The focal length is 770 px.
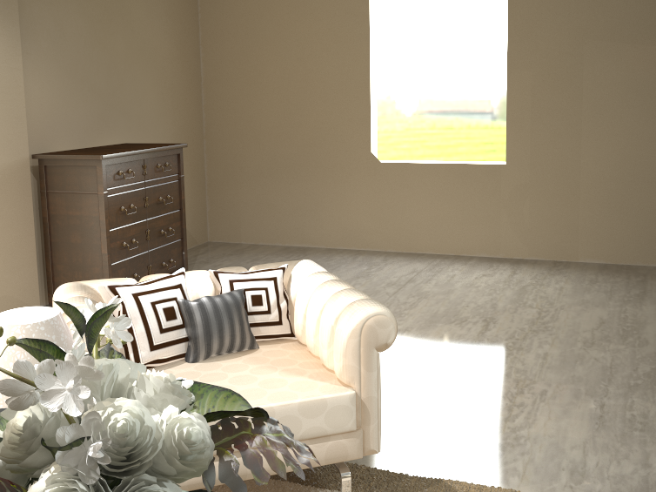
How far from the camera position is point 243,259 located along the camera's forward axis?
5.11 meters

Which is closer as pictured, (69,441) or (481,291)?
(69,441)

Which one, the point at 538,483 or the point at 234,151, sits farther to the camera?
the point at 234,151

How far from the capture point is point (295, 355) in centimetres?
222

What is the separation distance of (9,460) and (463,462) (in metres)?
1.59

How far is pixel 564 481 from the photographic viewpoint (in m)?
2.21

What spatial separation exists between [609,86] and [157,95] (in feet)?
9.29

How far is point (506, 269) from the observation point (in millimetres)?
4711

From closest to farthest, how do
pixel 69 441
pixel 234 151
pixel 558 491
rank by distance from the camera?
pixel 69 441 → pixel 558 491 → pixel 234 151

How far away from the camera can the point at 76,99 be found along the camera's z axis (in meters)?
4.22

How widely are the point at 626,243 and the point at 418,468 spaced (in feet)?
9.81

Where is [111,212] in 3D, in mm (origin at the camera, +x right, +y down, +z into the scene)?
(-1090, -167, 3862)

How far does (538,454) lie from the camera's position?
2.37 metres

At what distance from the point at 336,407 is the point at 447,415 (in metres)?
0.81

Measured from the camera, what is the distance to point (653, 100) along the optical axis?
4.54 meters

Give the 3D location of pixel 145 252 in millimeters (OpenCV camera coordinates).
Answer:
(-990, 37, 4173)

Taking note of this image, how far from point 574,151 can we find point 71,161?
9.70 ft

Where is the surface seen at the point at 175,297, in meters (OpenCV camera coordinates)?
(-0.43, 0.14, 2.18)

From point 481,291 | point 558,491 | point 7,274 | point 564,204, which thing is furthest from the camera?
point 564,204

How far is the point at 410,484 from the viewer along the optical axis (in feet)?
7.18

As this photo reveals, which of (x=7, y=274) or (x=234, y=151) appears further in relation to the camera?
(x=234, y=151)

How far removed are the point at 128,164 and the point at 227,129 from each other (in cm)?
163

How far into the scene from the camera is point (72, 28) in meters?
4.14
